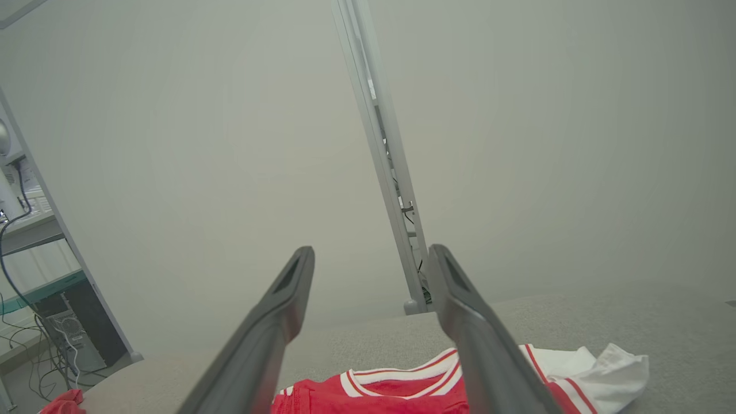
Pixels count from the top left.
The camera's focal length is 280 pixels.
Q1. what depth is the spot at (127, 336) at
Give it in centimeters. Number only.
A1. 91.6

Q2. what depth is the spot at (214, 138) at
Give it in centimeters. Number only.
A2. 70.2

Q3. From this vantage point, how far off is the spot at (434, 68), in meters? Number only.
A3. 0.594

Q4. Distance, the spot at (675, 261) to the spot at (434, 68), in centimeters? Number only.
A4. 69.2

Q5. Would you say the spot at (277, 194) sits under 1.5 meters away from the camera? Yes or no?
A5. yes

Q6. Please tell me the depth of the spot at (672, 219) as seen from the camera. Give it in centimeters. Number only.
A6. 59.2

